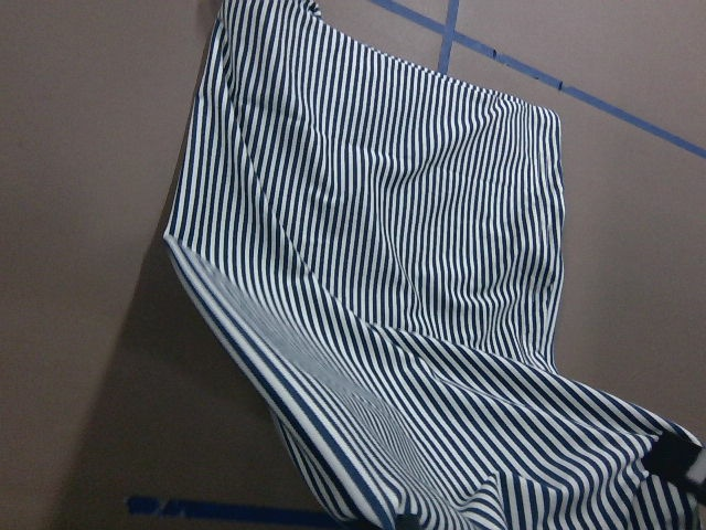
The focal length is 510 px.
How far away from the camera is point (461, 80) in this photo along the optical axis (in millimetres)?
447

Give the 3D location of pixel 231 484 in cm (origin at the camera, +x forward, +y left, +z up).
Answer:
(34.1, 8.1, -14.4)

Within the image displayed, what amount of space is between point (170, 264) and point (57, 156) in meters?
0.10

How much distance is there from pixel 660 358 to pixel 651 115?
248mm

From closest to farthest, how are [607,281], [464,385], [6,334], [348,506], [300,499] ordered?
1. [348,506]
2. [6,334]
3. [300,499]
4. [464,385]
5. [607,281]

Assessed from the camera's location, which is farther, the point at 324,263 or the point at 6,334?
the point at 324,263

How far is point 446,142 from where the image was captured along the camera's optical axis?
42.5cm

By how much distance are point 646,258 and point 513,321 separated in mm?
180

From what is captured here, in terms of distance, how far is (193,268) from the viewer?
31.7 cm

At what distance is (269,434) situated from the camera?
0.35 m

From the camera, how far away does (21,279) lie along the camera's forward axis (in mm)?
311

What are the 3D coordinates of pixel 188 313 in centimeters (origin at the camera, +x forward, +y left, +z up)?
(34.4, 11.1, -3.0)

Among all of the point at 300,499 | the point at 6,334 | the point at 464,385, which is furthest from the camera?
the point at 464,385

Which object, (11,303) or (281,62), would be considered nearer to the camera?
(11,303)

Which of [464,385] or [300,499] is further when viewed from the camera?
[464,385]

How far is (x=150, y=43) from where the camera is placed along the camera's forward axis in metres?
0.35

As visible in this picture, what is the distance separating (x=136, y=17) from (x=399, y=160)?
0.21m

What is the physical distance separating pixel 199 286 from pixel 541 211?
0.31 meters

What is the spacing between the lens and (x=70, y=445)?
12.23 inches

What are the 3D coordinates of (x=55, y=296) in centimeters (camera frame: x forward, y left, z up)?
(31.7, 18.4, -1.8)

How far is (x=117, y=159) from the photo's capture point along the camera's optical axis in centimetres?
33.9

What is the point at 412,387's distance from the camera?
1.226 feet

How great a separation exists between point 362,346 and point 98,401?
0.17 metres
